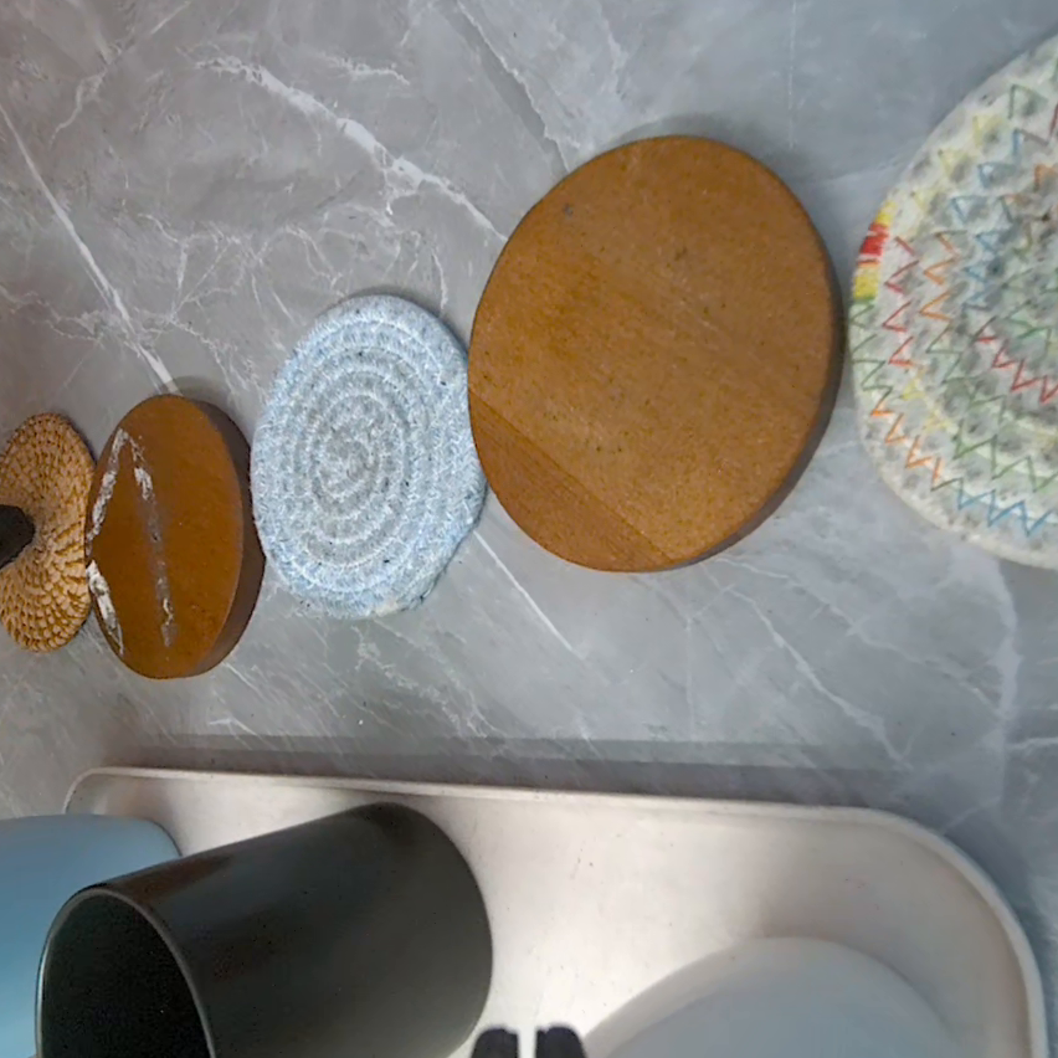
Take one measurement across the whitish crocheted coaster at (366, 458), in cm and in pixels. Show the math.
Real span ≈ 10.4 cm
Edges: (339, 305), (388, 613)
Apparent span = sqrt((388 - 339)^2 + (613 - 305)^2) = 312 px
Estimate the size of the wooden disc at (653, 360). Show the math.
Real span ≈ 10.7 cm
Edges: (653, 139), (653, 569)
Apparent span = 569 - 139 = 430 px
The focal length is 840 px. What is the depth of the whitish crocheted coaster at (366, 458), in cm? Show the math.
Depth = focal length * real span / apparent span = 840 * 10.4 / 312 = 28.0 cm
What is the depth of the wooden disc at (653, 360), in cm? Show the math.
Depth = focal length * real span / apparent span = 840 * 10.7 / 430 = 20.9 cm
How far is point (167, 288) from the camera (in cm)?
36.0
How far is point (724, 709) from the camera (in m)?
0.222
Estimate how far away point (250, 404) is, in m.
0.329
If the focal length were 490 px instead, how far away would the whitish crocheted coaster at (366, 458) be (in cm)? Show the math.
Depth = focal length * real span / apparent span = 490 * 10.4 / 312 = 16.3 cm
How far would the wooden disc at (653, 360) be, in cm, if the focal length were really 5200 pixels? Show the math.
Depth = focal length * real span / apparent span = 5200 * 10.7 / 430 = 129.4 cm
